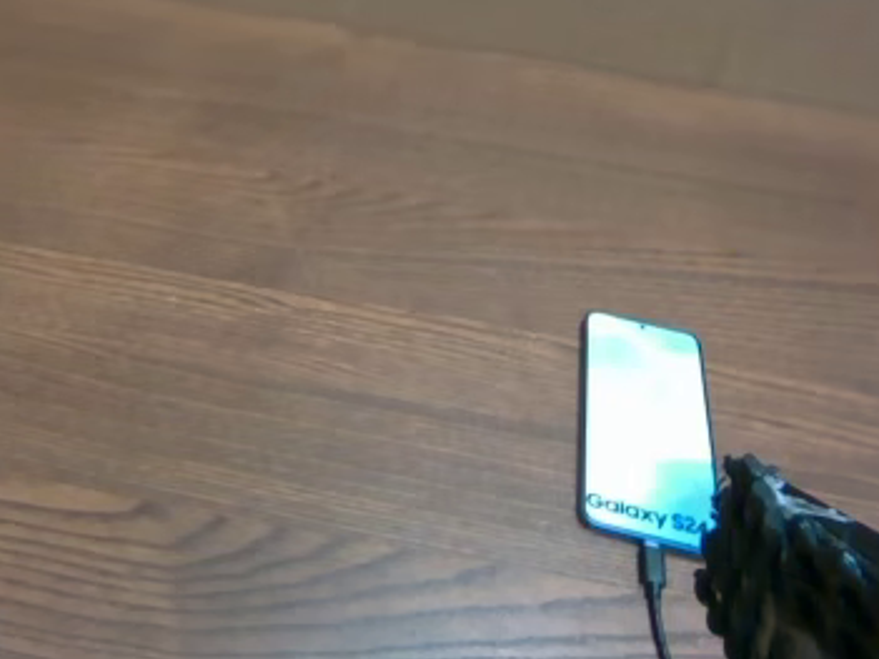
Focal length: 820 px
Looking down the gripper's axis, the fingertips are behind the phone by 271 millimetres.
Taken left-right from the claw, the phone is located 174 millimetres to the right.
